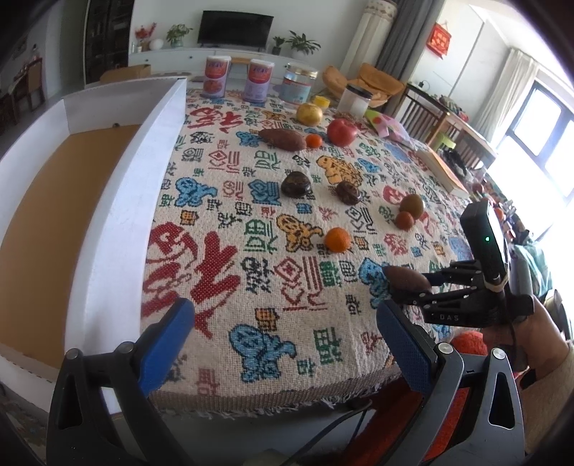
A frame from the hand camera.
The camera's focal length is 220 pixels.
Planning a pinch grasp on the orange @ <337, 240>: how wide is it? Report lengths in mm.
The orange @ <337, 240>: about 32mm.
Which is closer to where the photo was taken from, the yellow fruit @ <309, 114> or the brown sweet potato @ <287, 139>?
The brown sweet potato, it seems.
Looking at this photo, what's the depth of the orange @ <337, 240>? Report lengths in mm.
About 262mm from the camera.
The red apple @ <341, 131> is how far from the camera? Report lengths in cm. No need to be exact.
About 43cm.
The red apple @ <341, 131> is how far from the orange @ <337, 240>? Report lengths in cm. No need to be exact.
Just about 29cm.
